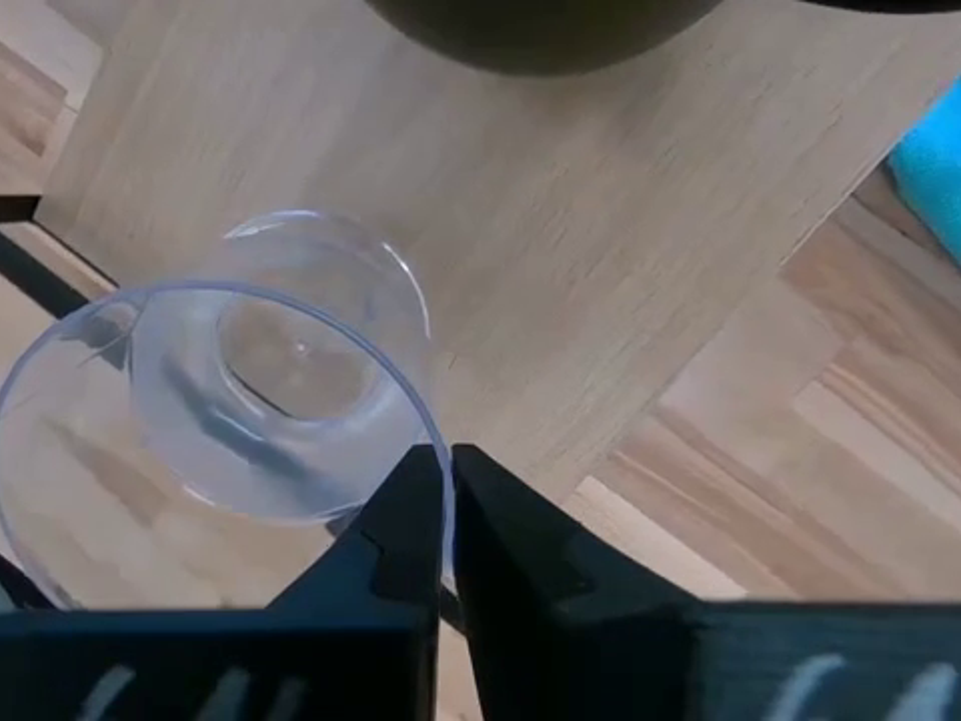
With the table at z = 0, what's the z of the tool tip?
8.8 centimetres.

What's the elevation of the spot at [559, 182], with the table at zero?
0.0 centimetres.

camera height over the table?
18.8 centimetres.

